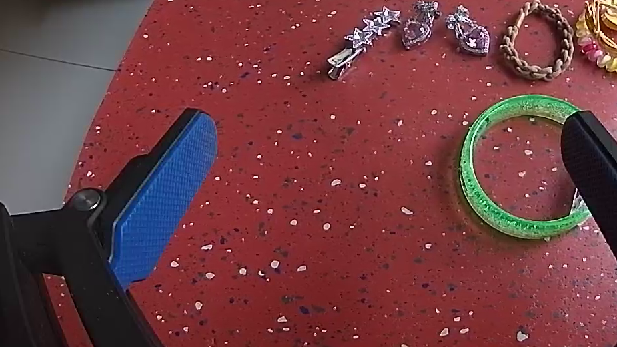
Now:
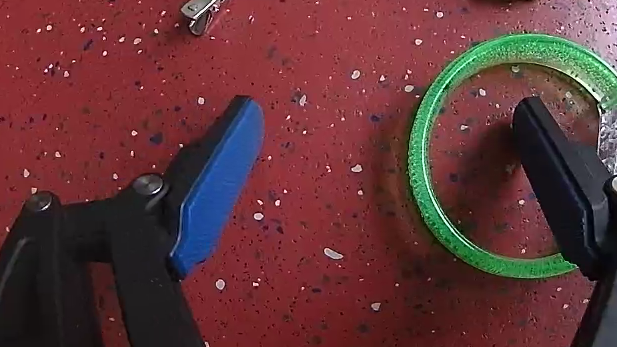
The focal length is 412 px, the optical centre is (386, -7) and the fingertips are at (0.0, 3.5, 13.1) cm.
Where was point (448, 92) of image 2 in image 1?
[489, 127]
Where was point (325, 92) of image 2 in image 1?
[414, 120]
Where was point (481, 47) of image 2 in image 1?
[511, 101]
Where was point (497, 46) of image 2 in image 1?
[521, 102]
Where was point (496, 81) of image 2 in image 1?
[519, 124]
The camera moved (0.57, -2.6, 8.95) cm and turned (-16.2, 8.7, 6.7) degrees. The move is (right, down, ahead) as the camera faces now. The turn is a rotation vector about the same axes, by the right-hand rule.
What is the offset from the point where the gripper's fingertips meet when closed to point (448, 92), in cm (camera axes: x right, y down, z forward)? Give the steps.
In image 1: (489, 127)
Lens distortion: too large to triangulate
Depth by eye ≈ 12.5 cm
Right of the camera = (x − centre x) × depth ÷ focal length = (448 − 386) × 12.5 ÷ 412 = 1.9 cm
Down from the camera = (y − centre y) × depth ÷ focal length = (92 − (-7)) × 12.5 ÷ 412 = 3.0 cm
Offset = (right, down, depth) − fingertips = (1.9, 3.0, 12.5) − (0.0, 3.5, 13.1) = (1.9, -0.5, -0.6) cm
Between the fingers? yes
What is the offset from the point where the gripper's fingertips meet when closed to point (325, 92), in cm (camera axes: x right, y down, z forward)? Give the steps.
In image 1: (414, 120)
Lens distortion: small
Corrected for the turn = (414, 120) rotated by (16.2, -8.7, -6.7) degrees = (359, -1)
Parallax in y = -1 − 92 = -93 px
Pixels from centre = -1 − (-7) = 6 px
Depth = (focal length × move down − pixels from centre × move ahead) ÷ parallax = (412 × (-2.6) − 6 × 8.95) ÷ (-93) = (-1071.2 − 53.7) ÷ (-93) = -1124.9 ÷ (-93) = 12.1 cm
Right of the camera = (x − centre x) × depth ÷ focal length = (325 − 386) × 12.1 ÷ 412 = -1.8 cm
Down from the camera = (y − centre y) × depth ÷ focal length = (92 − (-7)) × 12.1 ÷ 412 = 2.9 cm
Offset = (right, down, depth) − fingertips = (-1.8, 2.9, 12.1) − (0.0, 3.5, 13.1) = (-1.8, -0.6, -1.0) cm
Between the fingers? yes
